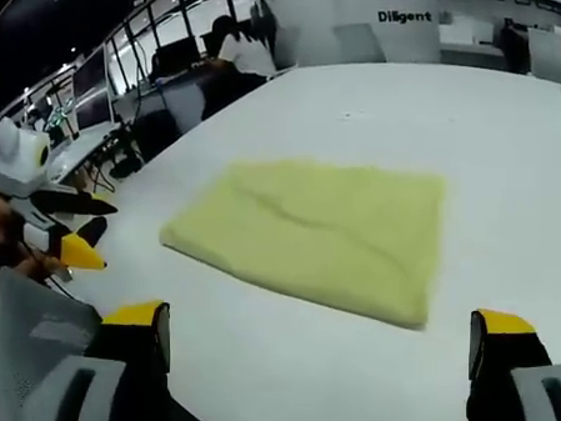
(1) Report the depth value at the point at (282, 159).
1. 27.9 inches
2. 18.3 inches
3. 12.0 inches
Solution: 2.
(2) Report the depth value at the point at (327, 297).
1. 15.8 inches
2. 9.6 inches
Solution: 2.
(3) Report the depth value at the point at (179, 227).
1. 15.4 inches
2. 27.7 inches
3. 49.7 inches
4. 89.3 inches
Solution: 1.
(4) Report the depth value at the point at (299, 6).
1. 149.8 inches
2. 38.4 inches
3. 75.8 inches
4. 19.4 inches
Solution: 3.
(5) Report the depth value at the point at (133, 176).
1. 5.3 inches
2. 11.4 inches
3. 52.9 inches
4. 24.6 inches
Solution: 4.
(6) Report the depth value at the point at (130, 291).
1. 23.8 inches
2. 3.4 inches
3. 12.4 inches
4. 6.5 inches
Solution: 3.
